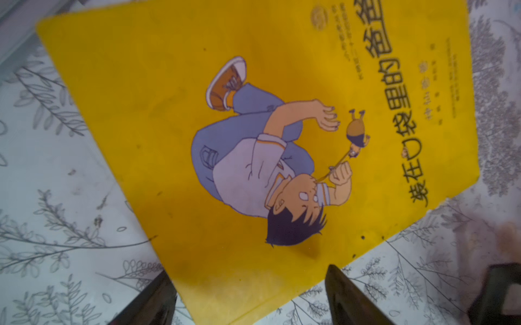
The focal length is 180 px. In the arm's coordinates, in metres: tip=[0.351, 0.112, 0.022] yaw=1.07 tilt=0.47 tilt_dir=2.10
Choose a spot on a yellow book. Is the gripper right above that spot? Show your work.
Yellow book: at (253, 141)
Where the gripper would land: (247, 265)
Offset right in the image ≈ 0.001 m
Offset up in the image ≈ 0.064 m
Image right, in the arm's axes = (cos(yaw), sin(yaw)) = (cos(1.07), sin(1.07)) = (0.480, 0.877)
Image up, in the arm's axes = (-sin(yaw), cos(yaw)) = (-0.877, 0.480)
Move = offset right × image right + offset up × image up = 0.001 × (0.480, 0.877) + 0.064 × (-0.877, 0.480) = (-0.056, 0.032) m
Goal = tip + move = (0.351, 0.112) + (-0.056, 0.032) = (0.295, 0.144) m
Length of the move = √((-0.056)² + 0.032²) = 0.064 m
Lined up (within 0.02 m)? 0.064 ≥ 0.02, so no
